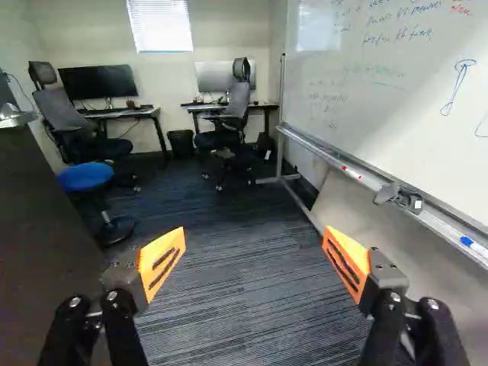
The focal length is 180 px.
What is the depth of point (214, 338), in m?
0.862
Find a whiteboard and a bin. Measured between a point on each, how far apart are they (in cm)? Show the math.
Whiteboard: pixel (396, 84), depth ≈ 64.6 cm
Bin: pixel (181, 143), depth ≈ 274.6 cm
Offset across the image ≈ 162.6 cm
Depth offset = 274.6 - 64.6 = 210.0 cm
Distance = sqrt(offset across the image^2 + depth offset^2) = sqrt(162.6^2 + 210.0^2) = 265.6 cm
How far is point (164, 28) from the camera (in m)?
2.237
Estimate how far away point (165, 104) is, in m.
2.672
